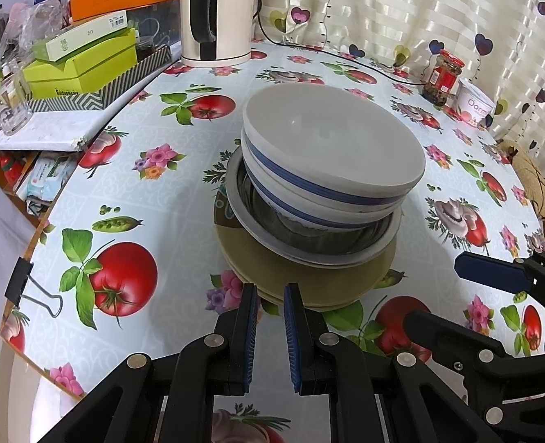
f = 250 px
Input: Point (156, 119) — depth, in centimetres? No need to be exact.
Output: 29 centimetres.
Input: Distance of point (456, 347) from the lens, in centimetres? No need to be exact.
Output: 8 centimetres.
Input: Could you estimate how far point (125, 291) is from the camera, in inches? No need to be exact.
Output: 7 inches.
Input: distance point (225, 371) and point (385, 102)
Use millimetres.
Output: 473 millimetres.
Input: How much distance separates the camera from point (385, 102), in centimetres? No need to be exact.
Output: 39 centimetres.
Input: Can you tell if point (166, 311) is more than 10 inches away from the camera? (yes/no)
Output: No.
